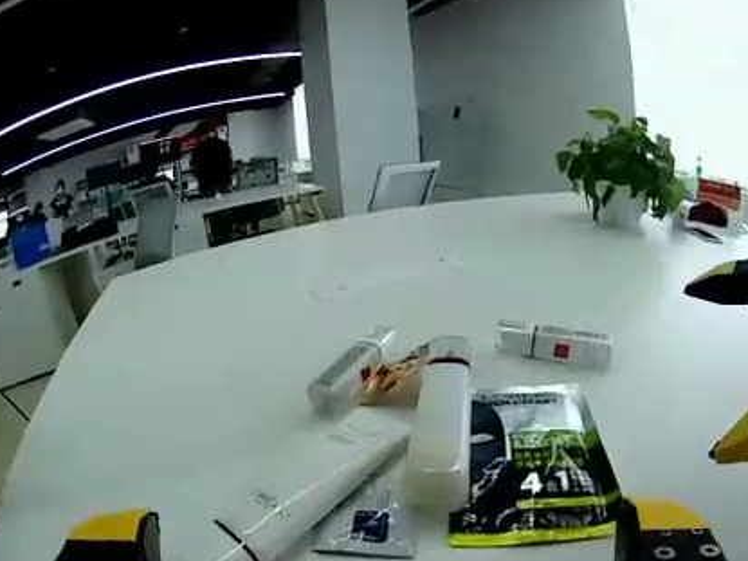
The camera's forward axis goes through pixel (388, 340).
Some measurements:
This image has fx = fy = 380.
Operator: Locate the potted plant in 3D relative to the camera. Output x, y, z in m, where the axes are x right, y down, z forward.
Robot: (0.612, -0.403, 0.784)
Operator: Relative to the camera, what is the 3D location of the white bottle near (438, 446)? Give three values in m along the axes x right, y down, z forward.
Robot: (0.032, 0.068, 0.220)
